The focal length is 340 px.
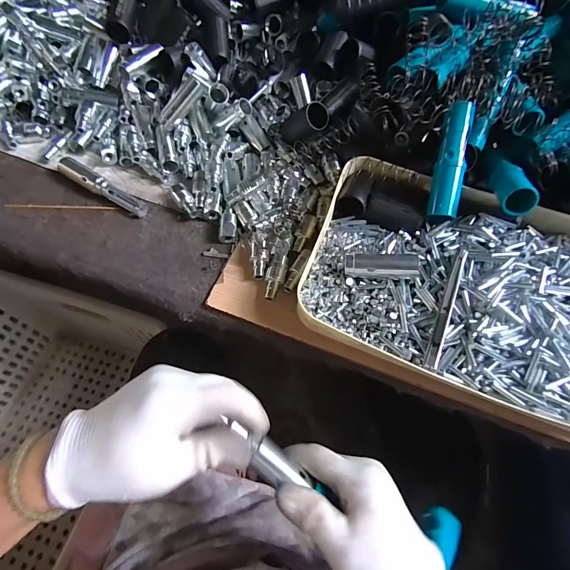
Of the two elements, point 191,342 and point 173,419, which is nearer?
point 173,419

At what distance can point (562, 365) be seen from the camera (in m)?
0.293

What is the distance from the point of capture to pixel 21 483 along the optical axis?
0.690 feet

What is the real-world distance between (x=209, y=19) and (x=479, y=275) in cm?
48.7

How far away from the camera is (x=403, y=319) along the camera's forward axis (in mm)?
319

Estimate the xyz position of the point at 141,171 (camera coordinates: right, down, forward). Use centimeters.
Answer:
(-19.0, -15.0, 45.4)

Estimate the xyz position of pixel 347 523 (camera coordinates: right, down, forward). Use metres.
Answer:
(0.043, 0.163, 0.235)

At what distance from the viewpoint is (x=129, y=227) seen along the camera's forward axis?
0.412 m

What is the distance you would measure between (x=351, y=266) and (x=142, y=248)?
0.792 ft

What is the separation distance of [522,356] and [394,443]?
17.83 inches

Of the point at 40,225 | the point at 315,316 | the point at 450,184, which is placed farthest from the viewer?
the point at 40,225

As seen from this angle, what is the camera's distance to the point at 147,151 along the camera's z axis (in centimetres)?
45.6

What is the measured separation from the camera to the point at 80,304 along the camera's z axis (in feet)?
2.806

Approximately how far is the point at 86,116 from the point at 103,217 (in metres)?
0.148

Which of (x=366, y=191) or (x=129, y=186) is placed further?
(x=129, y=186)

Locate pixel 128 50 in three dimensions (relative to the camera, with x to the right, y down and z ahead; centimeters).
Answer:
(-21.8, -32.5, 47.8)

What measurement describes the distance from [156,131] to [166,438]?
407 millimetres

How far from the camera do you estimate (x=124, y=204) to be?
41.6cm

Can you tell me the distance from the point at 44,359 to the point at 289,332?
83.9 centimetres

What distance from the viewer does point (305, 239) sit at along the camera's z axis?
39.6cm

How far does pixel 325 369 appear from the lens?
82.1 cm

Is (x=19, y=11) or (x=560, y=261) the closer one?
(x=560, y=261)

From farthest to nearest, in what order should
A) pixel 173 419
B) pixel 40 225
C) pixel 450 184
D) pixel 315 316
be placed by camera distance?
pixel 40 225
pixel 450 184
pixel 315 316
pixel 173 419
